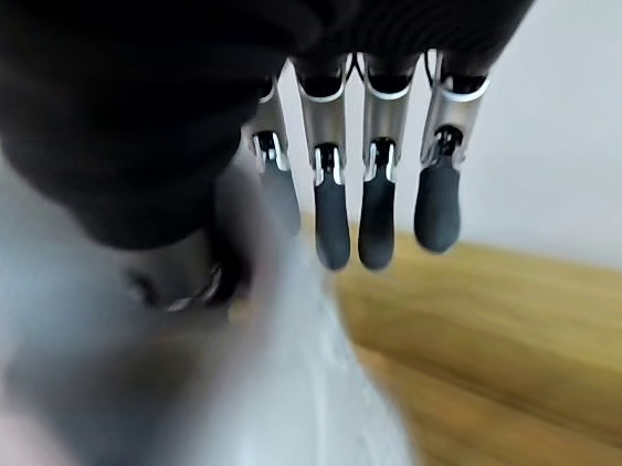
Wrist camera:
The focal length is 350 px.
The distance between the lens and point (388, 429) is 0.103 m.
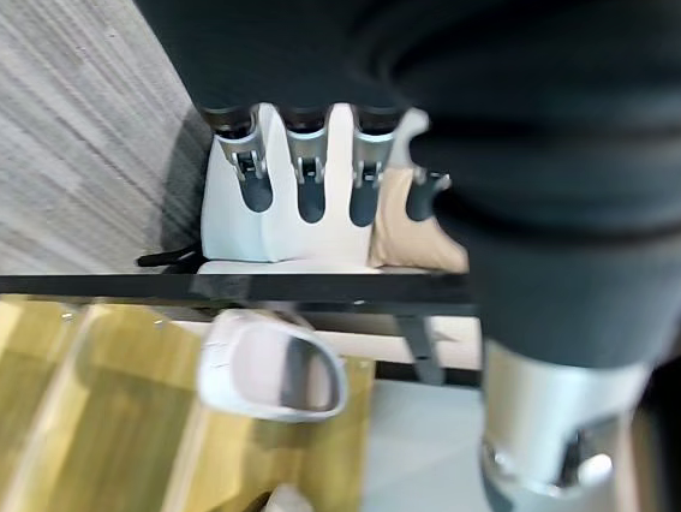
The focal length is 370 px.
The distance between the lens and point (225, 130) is 0.132 m.
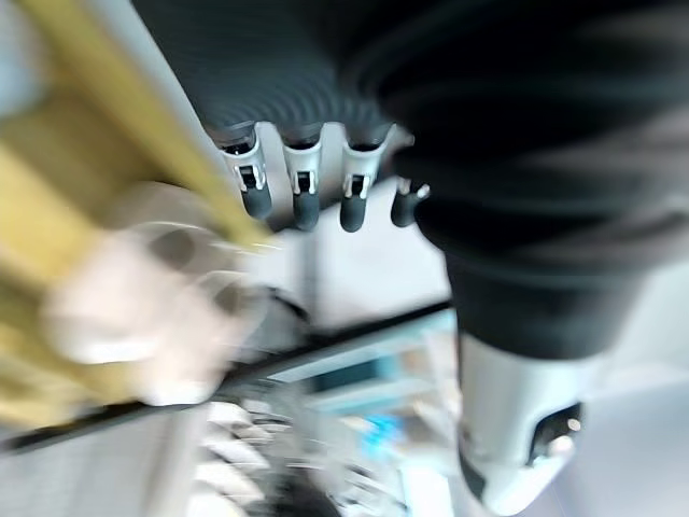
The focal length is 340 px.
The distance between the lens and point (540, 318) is 0.064 m.
